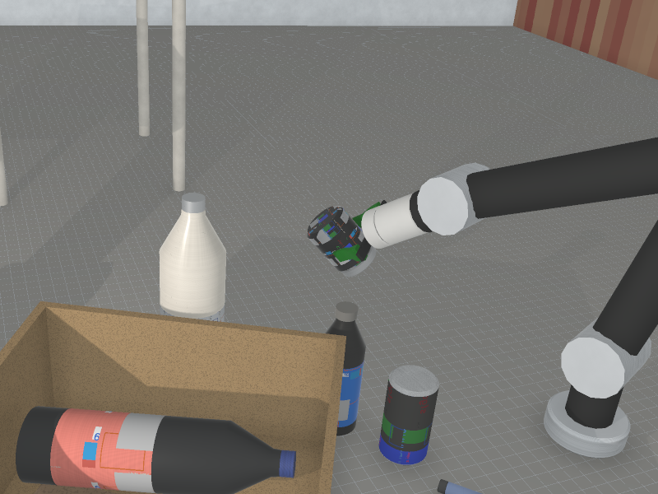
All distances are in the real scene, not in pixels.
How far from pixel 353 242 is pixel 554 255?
559 millimetres

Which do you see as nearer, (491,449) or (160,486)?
(160,486)

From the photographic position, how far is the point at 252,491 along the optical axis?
98.5 cm

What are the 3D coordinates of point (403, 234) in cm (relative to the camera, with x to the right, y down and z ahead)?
(11.7, -2.0, 124.0)

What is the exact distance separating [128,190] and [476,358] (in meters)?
0.902

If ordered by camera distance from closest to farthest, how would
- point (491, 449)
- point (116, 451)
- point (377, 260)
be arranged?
1. point (116, 451)
2. point (491, 449)
3. point (377, 260)

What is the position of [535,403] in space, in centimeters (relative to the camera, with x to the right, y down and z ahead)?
(31.4, 23.9, 120.1)

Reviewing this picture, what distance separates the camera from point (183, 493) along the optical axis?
0.894 metres

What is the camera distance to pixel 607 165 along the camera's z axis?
3.221 feet

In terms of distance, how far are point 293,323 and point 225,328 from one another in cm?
34.4

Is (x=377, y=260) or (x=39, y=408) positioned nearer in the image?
(x=39, y=408)

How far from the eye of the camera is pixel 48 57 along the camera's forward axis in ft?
8.966

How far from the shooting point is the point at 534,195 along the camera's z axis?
1063 mm

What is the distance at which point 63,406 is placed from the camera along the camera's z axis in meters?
1.084

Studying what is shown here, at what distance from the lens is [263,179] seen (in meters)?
1.911

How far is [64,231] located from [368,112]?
117.9 centimetres

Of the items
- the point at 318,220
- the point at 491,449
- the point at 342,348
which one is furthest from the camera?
the point at 318,220

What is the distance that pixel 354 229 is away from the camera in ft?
4.355

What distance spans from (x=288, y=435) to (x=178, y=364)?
180 millimetres

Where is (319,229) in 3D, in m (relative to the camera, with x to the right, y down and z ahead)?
(-0.016, -0.029, 1.315)

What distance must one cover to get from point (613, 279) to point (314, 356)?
2.731ft

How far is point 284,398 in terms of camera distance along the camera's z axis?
3.444ft
